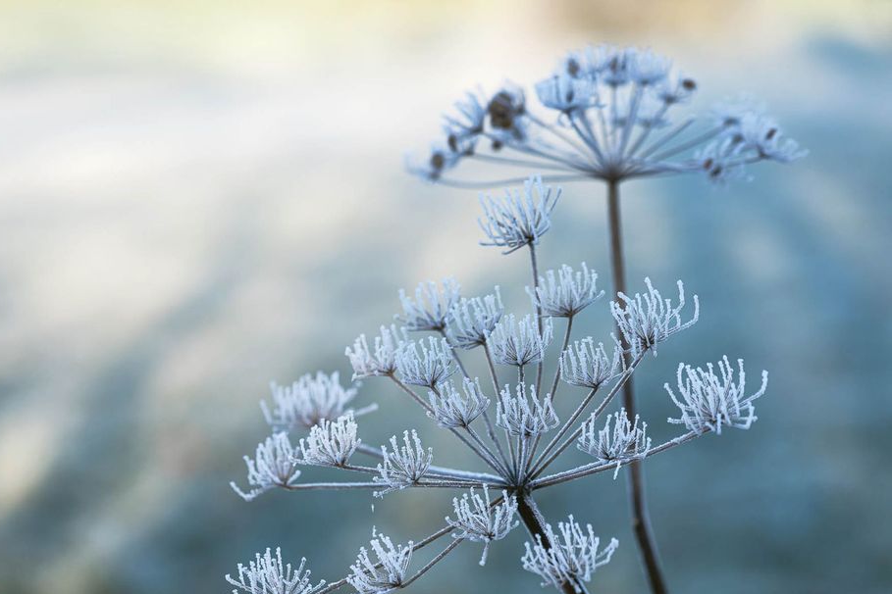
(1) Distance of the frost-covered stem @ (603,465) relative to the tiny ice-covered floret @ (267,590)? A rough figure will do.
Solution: About 60 mm, straight-line.
